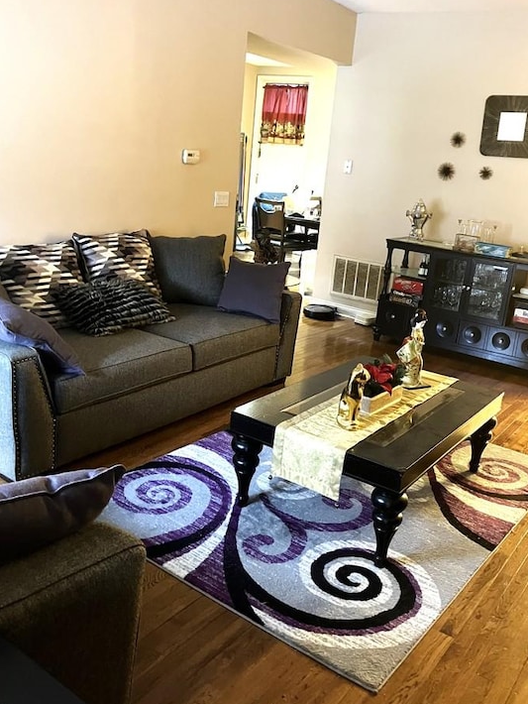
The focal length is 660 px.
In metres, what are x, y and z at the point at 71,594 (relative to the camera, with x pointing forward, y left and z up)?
(1.29, 0.37, -0.46)

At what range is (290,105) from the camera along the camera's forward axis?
909 centimetres

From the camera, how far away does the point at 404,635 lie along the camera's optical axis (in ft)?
6.86

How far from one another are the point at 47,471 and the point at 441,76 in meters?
4.42

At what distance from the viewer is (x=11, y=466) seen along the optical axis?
2683mm

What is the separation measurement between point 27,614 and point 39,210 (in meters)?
2.79

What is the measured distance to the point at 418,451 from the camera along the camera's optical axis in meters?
2.38

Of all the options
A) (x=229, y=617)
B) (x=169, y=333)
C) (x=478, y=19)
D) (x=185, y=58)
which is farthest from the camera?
(x=478, y=19)

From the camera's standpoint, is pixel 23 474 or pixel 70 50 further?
pixel 70 50

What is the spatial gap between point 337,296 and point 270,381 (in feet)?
8.07

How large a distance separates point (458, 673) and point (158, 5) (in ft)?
12.4

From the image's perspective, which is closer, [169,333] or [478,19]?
[169,333]

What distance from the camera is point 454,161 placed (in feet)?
17.6

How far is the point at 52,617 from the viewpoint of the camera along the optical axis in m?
1.26

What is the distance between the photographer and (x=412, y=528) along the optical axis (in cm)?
268

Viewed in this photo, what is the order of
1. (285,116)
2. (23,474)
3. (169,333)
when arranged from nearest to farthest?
(23,474), (169,333), (285,116)

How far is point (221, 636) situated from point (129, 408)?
1309 mm

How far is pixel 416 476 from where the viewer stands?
7.63 feet

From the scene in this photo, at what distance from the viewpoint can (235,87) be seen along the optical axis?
15.1 feet

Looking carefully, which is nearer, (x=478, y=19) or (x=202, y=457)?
(x=202, y=457)

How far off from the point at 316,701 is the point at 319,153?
801 cm

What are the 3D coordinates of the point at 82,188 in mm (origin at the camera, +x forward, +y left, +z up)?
(3786, 1041, 938)

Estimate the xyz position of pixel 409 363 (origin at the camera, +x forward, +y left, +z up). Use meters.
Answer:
(3.00, -0.67, -0.05)
